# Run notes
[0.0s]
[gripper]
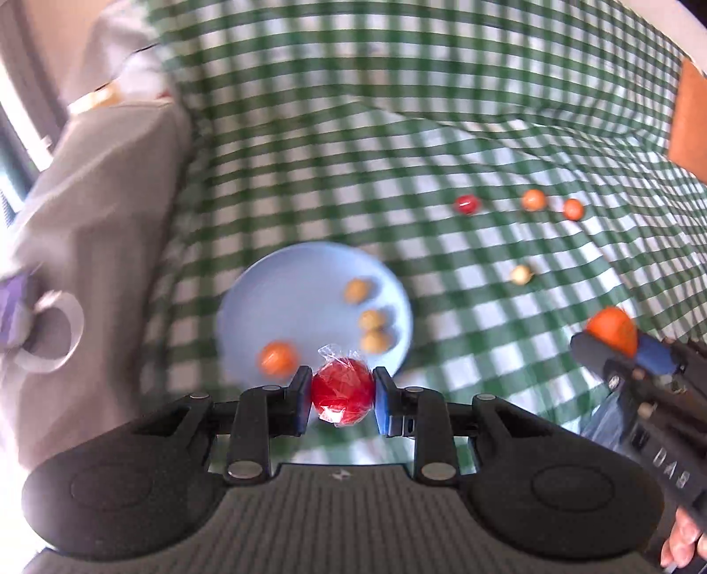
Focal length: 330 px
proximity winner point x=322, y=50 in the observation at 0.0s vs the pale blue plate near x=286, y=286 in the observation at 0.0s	The pale blue plate near x=286, y=286 in the observation at 0.0s
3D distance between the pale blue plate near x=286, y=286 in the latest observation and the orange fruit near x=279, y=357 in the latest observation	0.10m
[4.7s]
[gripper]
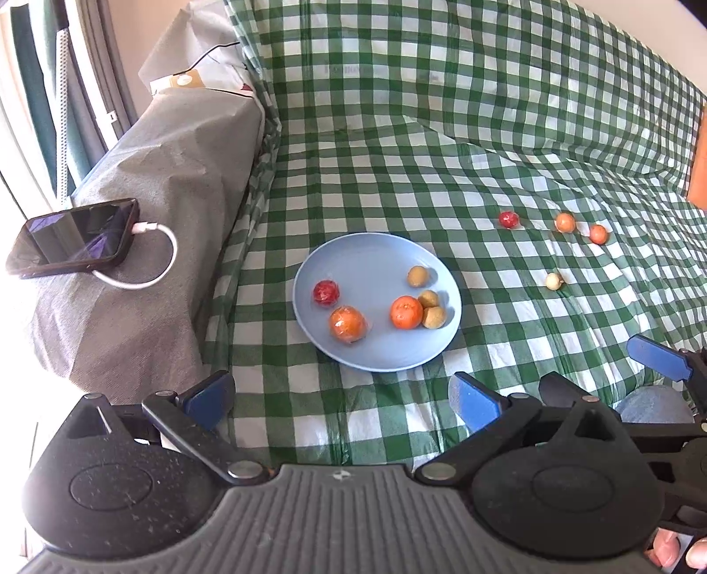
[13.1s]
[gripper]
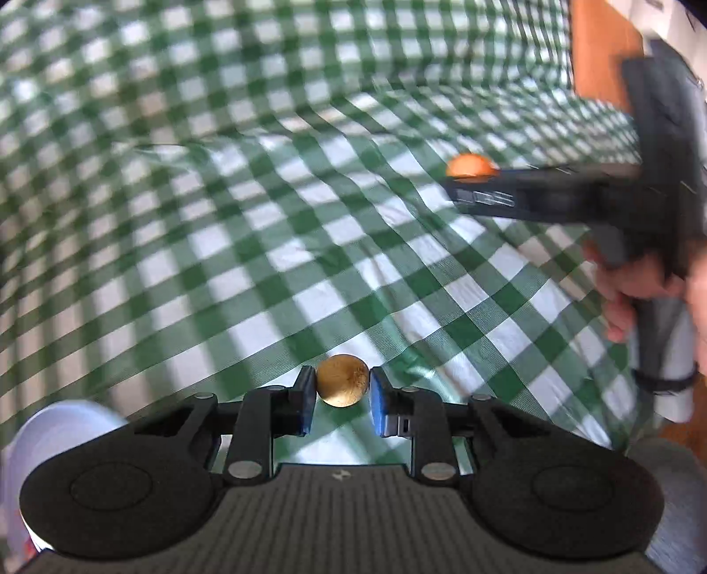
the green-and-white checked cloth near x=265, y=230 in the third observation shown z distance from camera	0.31m
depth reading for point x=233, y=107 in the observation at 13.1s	0.40m
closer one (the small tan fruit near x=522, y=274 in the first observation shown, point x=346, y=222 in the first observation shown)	The small tan fruit near x=522, y=274 in the first observation shown
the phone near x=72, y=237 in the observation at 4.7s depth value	0.21m
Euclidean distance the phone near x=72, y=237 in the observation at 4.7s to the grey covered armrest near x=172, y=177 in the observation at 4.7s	0.13m
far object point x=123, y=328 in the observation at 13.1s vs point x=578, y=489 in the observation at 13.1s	Point x=123, y=328 in the observation at 13.1s
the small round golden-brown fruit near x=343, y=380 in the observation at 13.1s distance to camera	0.13m
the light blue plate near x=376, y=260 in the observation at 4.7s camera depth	0.42m
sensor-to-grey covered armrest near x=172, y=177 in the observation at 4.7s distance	0.30m
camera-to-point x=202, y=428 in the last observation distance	0.07m
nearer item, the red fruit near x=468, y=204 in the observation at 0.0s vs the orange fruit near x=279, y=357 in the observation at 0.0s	The orange fruit
